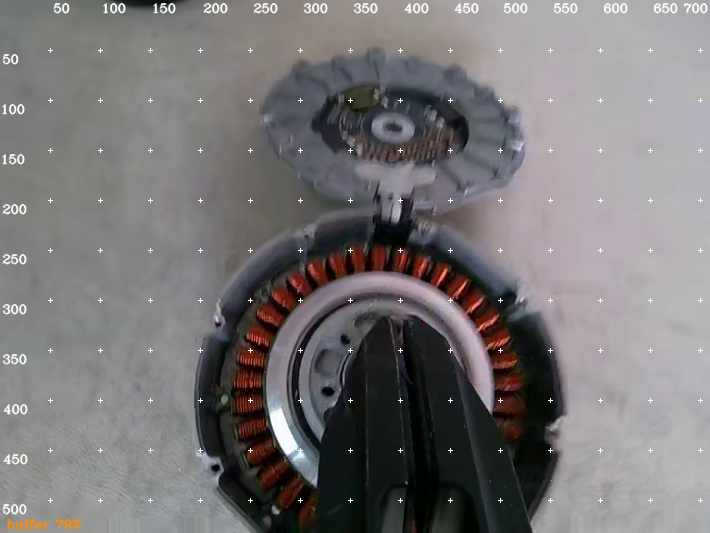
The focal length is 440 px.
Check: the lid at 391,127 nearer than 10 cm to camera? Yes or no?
no

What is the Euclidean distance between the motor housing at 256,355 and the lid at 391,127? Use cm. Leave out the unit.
9.2

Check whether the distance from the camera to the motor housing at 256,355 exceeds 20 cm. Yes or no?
no

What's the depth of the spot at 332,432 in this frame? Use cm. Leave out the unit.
6.8

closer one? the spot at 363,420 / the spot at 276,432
spot at 363,420

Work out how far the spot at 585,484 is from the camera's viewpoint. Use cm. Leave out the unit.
12.8

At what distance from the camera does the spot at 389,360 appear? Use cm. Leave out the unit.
7.9

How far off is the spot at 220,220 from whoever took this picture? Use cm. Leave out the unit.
15.0

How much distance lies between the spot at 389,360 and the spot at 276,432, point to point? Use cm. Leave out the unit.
4.4

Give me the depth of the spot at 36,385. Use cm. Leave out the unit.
12.5

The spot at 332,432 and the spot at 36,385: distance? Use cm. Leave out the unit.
10.4

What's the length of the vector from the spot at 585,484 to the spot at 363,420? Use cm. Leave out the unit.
10.0

